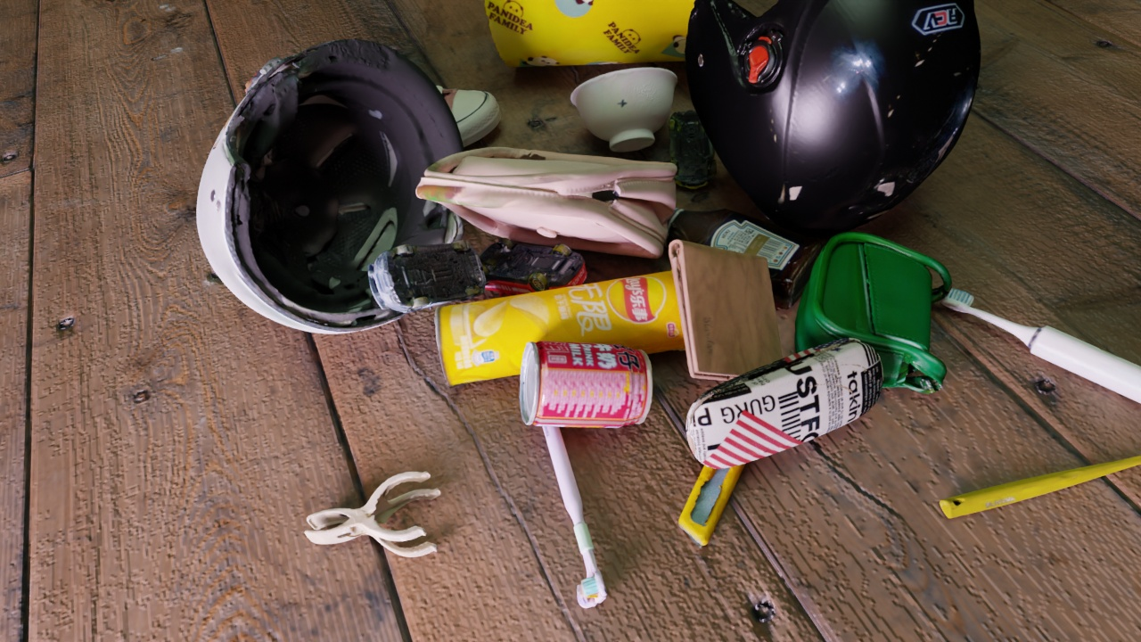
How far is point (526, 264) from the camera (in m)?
0.739
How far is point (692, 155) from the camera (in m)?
0.865
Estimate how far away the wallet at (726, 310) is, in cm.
66.8
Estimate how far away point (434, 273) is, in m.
0.689
